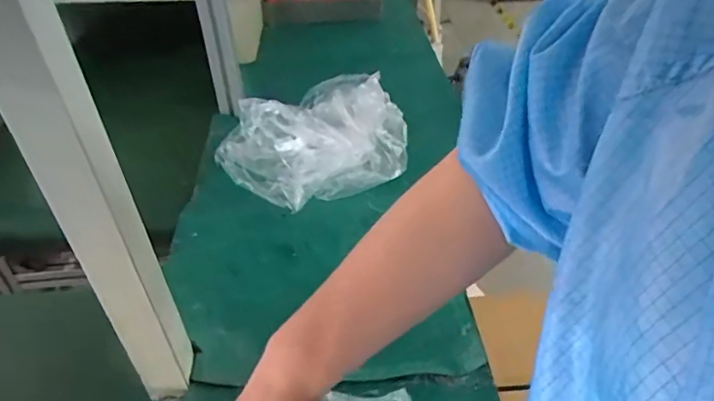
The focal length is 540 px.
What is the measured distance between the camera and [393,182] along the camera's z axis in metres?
0.779

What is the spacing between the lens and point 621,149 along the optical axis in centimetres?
23.6

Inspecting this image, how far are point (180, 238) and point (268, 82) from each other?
0.764m

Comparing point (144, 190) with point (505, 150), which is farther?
point (144, 190)

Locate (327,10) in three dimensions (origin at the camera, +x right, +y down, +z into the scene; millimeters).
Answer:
(-70, -458, 1315)

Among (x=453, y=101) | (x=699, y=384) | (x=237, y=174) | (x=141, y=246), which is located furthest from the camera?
(x=453, y=101)

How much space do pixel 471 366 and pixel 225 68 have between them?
987 mm

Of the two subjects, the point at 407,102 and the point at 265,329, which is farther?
the point at 407,102

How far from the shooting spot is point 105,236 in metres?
0.412

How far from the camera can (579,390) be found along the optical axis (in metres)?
0.250

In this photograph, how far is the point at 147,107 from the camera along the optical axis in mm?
1131

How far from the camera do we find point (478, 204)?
1.249 feet

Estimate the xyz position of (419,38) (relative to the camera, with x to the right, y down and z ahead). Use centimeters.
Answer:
(13.8, -35.8, 120.1)

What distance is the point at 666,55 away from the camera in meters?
0.220

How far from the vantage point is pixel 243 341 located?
0.582 metres

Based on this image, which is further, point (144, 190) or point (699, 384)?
point (144, 190)

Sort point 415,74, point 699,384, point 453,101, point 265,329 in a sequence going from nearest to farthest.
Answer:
1. point 699,384
2. point 265,329
3. point 453,101
4. point 415,74

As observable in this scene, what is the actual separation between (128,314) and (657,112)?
1.349ft

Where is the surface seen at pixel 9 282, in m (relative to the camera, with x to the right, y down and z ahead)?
(-0.640, 0.151, 1.011)

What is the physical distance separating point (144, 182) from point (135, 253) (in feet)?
1.955

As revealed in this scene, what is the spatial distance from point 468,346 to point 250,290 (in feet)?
0.868

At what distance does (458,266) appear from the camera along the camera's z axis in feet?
1.237

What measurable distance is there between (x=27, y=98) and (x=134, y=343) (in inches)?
9.24
